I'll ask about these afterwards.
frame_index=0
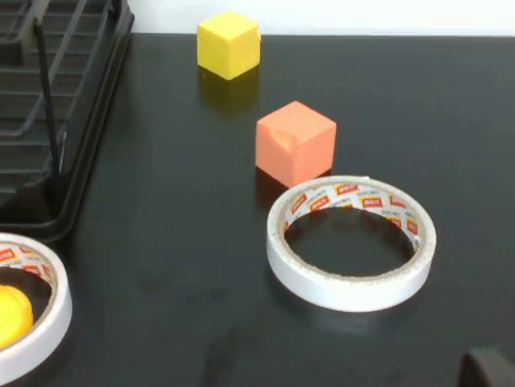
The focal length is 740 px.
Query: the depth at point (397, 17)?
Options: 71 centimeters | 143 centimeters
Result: 71 centimeters
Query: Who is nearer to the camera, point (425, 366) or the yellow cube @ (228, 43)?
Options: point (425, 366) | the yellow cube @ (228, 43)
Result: point (425, 366)
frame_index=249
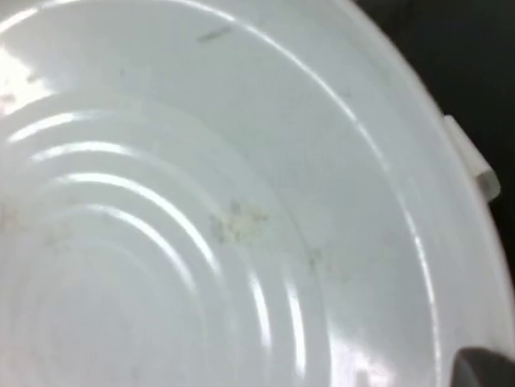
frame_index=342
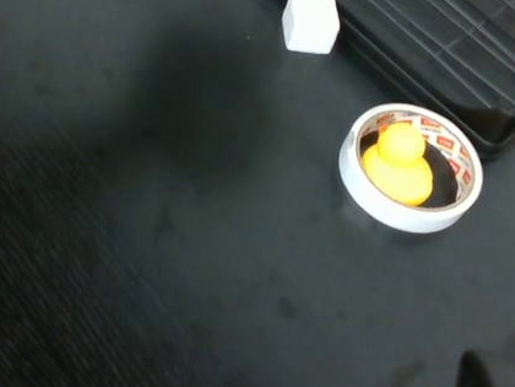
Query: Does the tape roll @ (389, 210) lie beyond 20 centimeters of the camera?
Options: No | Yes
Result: Yes
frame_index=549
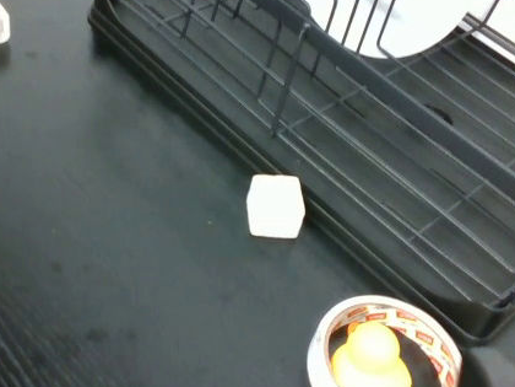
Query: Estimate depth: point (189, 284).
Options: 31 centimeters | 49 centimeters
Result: 49 centimeters
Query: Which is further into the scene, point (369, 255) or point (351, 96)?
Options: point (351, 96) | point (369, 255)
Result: point (351, 96)
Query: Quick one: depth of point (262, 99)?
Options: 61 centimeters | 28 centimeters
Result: 61 centimeters
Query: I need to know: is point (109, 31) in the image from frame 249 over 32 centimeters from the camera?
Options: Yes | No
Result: No
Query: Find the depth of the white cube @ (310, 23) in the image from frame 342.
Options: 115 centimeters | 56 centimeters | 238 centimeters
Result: 56 centimeters
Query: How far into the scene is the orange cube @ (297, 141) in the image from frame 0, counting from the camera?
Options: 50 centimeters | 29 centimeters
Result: 50 centimeters
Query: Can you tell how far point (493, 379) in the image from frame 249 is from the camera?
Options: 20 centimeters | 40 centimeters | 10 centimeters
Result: 10 centimeters
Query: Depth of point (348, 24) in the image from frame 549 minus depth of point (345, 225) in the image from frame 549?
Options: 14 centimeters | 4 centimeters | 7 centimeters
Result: 14 centimeters
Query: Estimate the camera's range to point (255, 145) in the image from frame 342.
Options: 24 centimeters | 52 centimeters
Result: 52 centimeters
